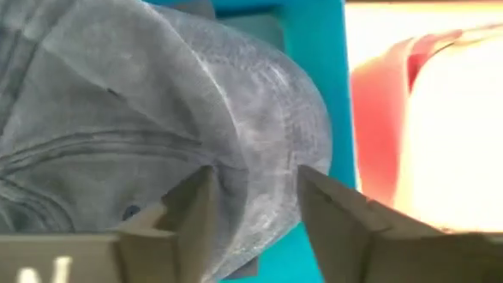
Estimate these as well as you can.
[request] To aim at the grey-blue hat at column 126, row 103, where should the TCP go, across and up or down?
[reply] 0.052 m to the left, then 0.028 m up.
[request] What's the distance to the grey-blue hat at column 126, row 103 from the camera position?
[reply] 0.110 m.
